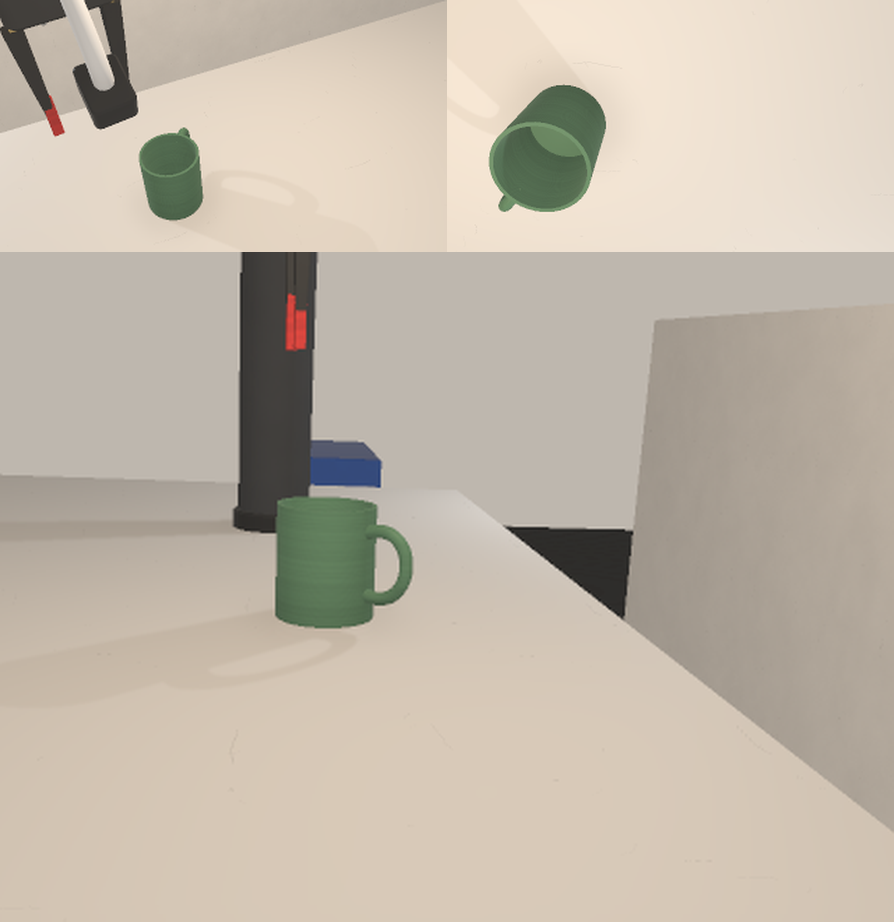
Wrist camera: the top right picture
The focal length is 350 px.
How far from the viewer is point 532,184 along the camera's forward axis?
27.7 centimetres

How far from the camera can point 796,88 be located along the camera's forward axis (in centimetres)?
31.9

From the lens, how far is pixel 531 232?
37.0 centimetres

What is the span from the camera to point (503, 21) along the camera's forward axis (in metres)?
0.282

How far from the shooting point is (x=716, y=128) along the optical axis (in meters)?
0.331

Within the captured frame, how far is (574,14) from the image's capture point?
11.13 inches

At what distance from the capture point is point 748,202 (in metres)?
0.365

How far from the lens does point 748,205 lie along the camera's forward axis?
0.367 metres

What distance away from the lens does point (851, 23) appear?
29.9 centimetres
